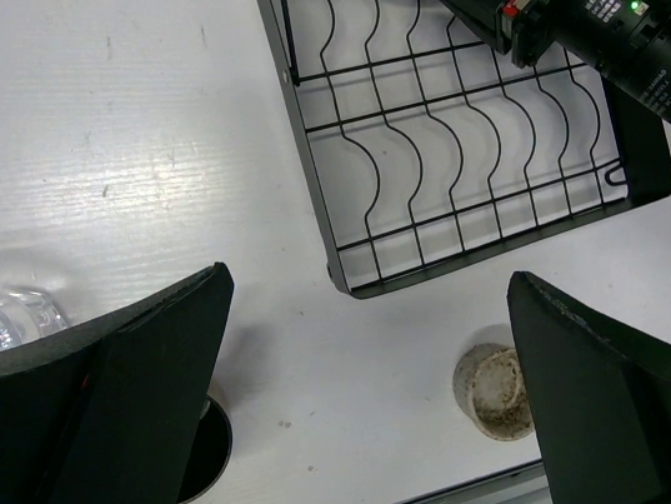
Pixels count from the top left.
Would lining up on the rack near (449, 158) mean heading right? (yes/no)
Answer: yes
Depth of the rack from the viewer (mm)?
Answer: 412 mm
